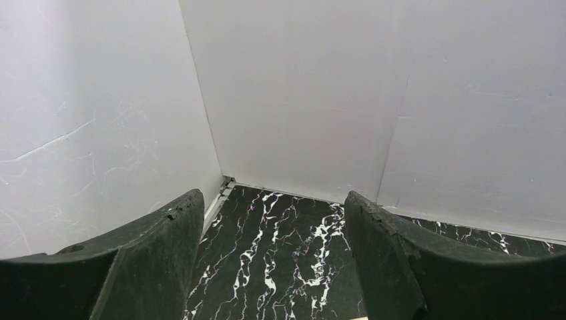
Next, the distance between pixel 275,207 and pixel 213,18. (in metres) Approximately 0.414 metres
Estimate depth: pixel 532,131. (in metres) Approximately 0.467 metres
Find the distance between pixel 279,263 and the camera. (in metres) Approximately 0.561 metres
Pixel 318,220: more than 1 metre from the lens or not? No
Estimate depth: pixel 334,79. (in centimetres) Approximately 51.7 centimetres
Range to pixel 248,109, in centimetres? Approximately 61.6 centimetres
